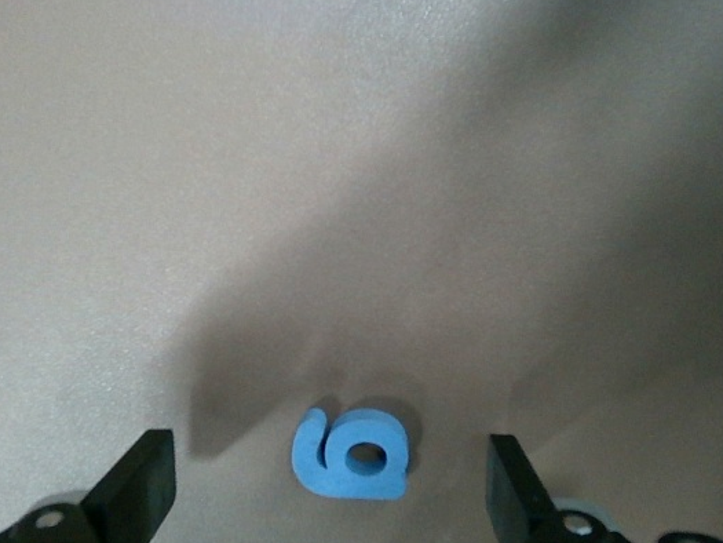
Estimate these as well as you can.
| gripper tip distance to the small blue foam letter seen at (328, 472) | 0.014 m |
